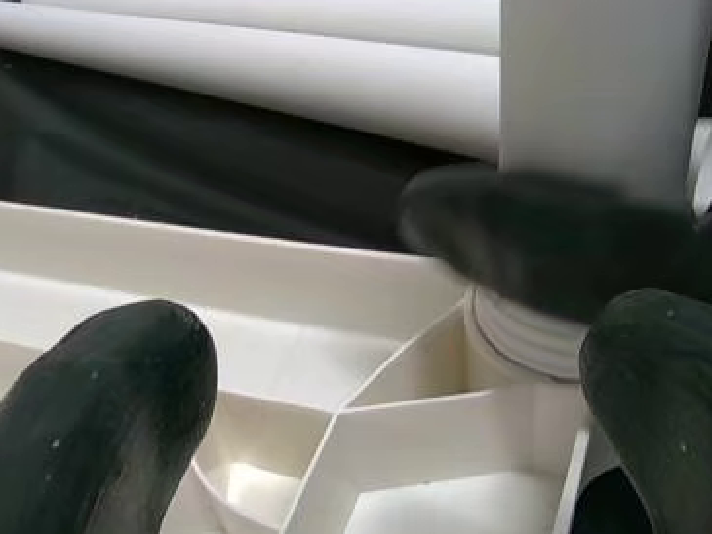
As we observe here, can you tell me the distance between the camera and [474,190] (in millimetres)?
145

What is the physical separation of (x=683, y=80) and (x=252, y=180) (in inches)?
7.96

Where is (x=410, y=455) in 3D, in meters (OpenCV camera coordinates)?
(0.013, 0.042, 0.179)

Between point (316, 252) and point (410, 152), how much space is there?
0.096 m

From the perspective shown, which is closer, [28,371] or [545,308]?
[28,371]

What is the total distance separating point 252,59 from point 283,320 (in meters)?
0.150

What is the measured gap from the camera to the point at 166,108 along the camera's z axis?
36.7 centimetres

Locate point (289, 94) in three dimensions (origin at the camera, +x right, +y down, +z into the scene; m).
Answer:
(-0.027, -0.071, 0.332)

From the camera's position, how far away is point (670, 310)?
0.090 metres

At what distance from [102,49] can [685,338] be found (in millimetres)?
370

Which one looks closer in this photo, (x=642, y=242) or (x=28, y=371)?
(x=28, y=371)

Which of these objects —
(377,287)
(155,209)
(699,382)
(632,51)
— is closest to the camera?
(699,382)

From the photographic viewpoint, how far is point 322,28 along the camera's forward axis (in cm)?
36.1

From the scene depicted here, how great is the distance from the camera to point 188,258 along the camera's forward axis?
25.0 cm

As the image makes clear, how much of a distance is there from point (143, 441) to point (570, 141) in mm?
89

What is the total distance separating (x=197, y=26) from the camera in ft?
1.194

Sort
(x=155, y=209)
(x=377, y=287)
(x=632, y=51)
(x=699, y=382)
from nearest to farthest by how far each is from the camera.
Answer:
(x=699, y=382), (x=632, y=51), (x=377, y=287), (x=155, y=209)

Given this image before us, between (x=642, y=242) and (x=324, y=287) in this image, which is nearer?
(x=642, y=242)

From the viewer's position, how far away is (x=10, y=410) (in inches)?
2.71

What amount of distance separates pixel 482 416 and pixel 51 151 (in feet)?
0.847

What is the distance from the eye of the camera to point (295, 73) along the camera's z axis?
329 millimetres

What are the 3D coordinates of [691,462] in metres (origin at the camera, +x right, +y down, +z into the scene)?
(0.032, 0.019, 0.076)

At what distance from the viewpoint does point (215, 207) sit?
0.985 ft
